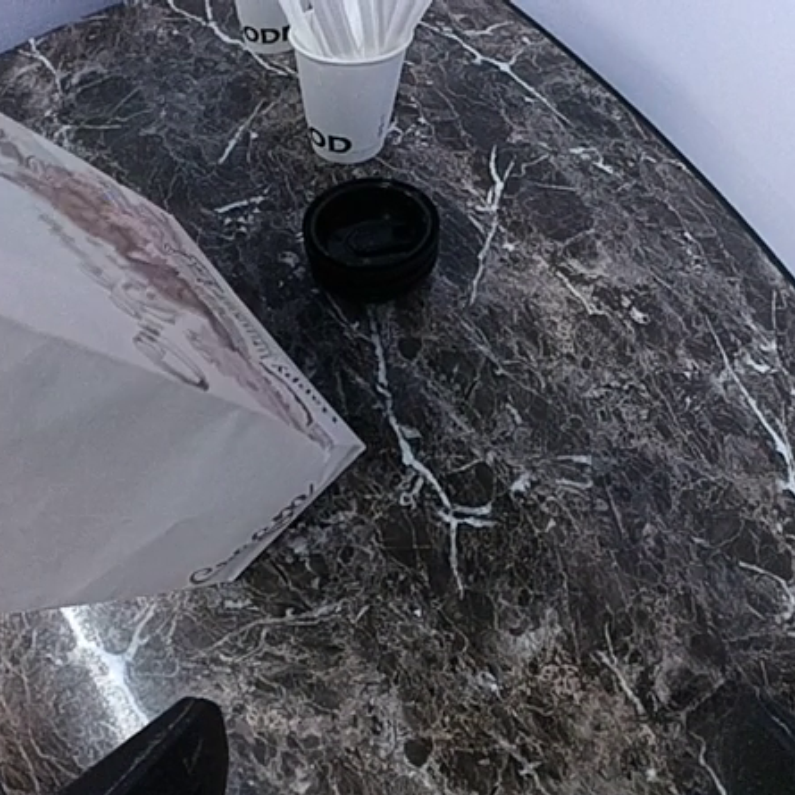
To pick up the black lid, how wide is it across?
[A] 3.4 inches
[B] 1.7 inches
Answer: A
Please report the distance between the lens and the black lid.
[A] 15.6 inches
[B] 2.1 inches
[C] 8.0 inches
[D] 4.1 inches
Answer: A
